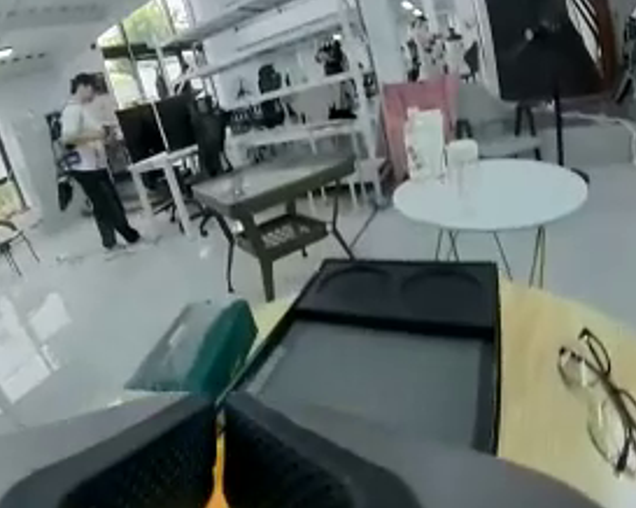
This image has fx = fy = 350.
The point at (5,327) — depth? Use meters. Leave out the unit. 2.19
Where in the image do you see any container, and how far from the camera (in meters)? (404,360), 0.32m
